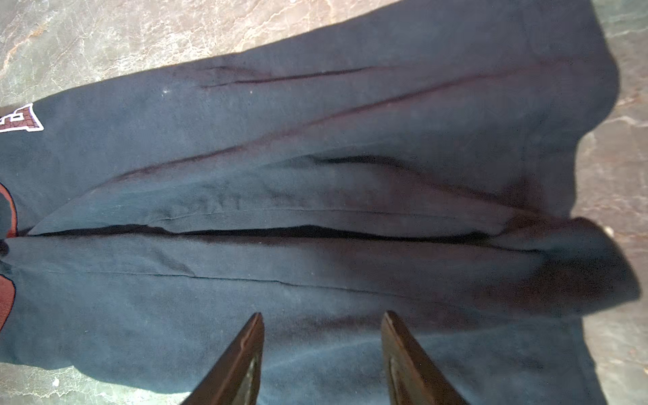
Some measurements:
Question: Looking through the gripper camera, what's the vertical distance between the gripper's aim line and the navy cloth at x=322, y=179?
Answer: That's 3.2 cm up, gripper frame.

Question: Robot, how far forward along the tool axis is the navy cloth from your fingertips?
Answer: 7.3 cm.

Question: What side-to-side motion aligns the claw with the navy cloth?
Answer: 0.4 cm to the right.

